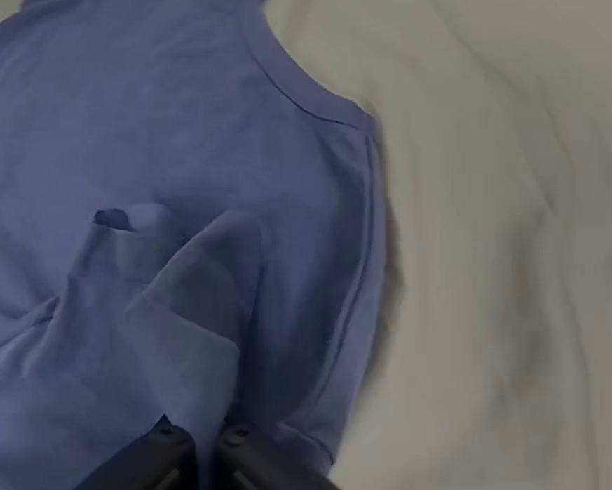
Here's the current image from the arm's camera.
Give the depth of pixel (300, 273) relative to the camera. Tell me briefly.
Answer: It's roughly 163 mm from the lens.
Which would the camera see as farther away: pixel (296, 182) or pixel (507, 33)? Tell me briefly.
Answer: Probably pixel (507, 33).
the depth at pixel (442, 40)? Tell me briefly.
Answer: I'd say 224 mm.
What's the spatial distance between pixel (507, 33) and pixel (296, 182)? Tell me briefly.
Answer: Somewhere around 182 mm.
